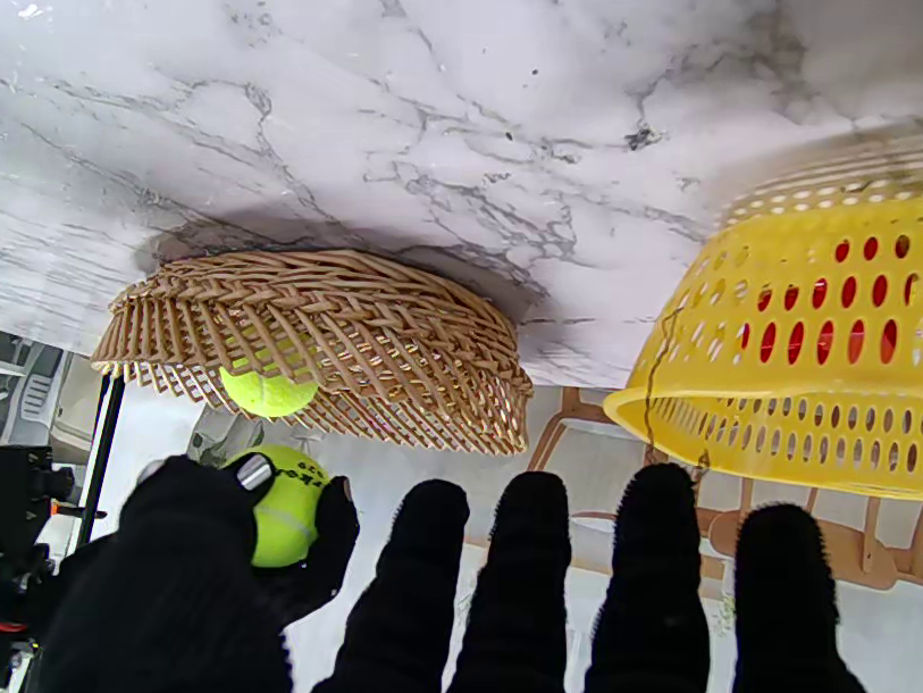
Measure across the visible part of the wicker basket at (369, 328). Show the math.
Real span ≈ 23.7 cm
Edges: (119, 296), (528, 379)
Span in the image = √((528 − 119)² + (379 − 296)²) = 417 px
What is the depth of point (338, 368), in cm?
27.5
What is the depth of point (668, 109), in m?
0.163
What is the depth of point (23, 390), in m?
1.651
